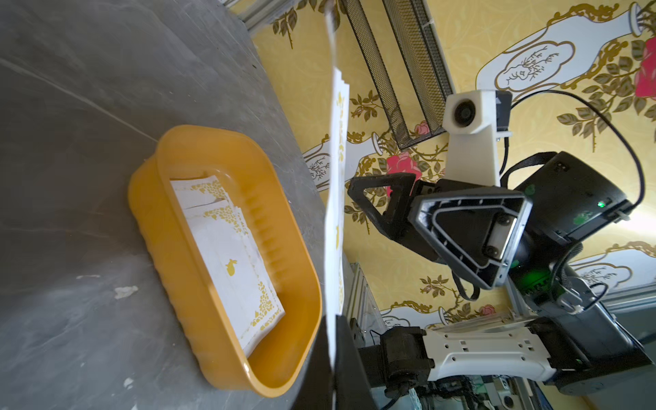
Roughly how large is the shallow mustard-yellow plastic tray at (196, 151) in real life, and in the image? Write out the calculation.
Physical size ≈ 23.3 cm
Edges: (176, 127), (286, 390)
Apparent size = sqrt((286 - 176)^2 + (390 - 127)^2) = 285 px
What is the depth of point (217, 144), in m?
0.26
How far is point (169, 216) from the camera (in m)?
0.17
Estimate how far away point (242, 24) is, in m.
0.56
